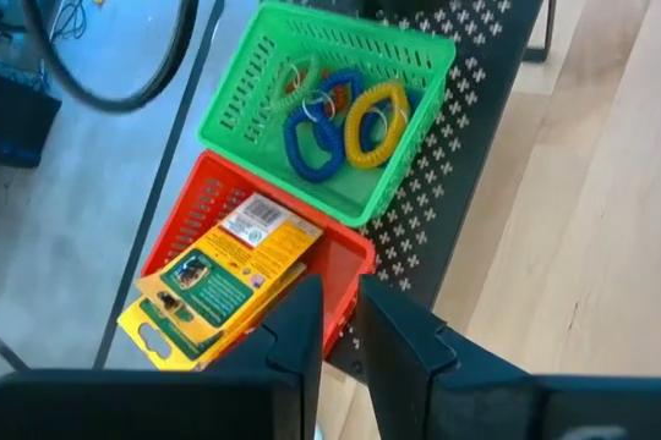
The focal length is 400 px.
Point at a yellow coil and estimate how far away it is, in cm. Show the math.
Position in the image: (391, 89)
Edges: (355, 166), (395, 81)
Size in the image = √((395 - 355)² + (166 - 81)²) = 94 px
Actual size ≈ 6.2 cm
Distance = focal length · actual size / size in the image = 400 · 6.2 / 94 = 26.4 cm
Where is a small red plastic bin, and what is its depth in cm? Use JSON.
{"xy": [219, 185], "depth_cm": 30.7}
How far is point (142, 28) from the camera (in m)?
2.145
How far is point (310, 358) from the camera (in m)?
0.065
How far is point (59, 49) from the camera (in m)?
2.544
